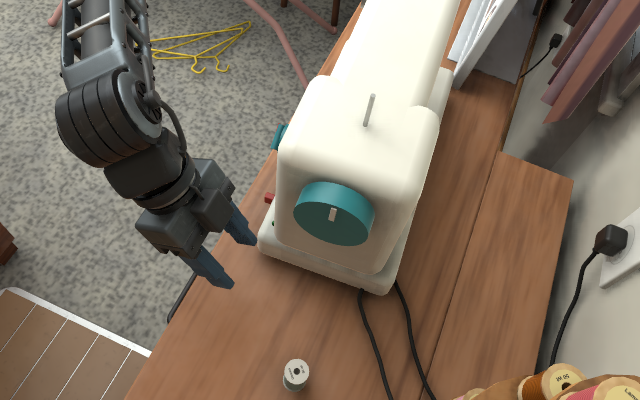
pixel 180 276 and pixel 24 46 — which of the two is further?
pixel 24 46

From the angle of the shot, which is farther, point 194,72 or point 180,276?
point 194,72

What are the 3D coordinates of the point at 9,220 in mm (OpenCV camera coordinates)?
(-914, 60, 1558)

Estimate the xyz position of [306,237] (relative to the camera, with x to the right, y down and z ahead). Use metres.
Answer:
(-0.016, 0.045, 0.637)

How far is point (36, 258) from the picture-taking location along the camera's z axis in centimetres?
150.9

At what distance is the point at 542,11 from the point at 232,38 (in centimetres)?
124.2

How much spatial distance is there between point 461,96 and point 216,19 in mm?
1401

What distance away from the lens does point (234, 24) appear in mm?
2046

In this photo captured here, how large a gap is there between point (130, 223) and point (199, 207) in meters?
1.164

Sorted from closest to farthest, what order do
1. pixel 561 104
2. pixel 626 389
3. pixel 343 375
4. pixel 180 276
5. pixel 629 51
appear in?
1. pixel 626 389
2. pixel 343 375
3. pixel 561 104
4. pixel 629 51
5. pixel 180 276

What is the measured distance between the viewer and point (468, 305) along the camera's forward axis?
2.396 feet

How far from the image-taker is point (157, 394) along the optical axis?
2.085 feet

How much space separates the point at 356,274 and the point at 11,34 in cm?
183.1

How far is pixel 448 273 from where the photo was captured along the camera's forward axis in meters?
0.751

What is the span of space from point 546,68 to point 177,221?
4.684 feet

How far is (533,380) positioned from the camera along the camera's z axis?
0.353 metres

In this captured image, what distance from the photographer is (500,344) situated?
707 mm

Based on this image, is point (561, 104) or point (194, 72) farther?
point (194, 72)

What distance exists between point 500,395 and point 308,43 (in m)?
1.829

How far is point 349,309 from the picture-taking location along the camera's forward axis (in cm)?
71.1

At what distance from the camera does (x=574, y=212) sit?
0.855 meters

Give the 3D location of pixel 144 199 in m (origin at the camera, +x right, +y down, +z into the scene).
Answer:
(-0.165, 0.000, 0.498)

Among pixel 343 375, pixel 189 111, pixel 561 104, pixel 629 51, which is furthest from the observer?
pixel 189 111
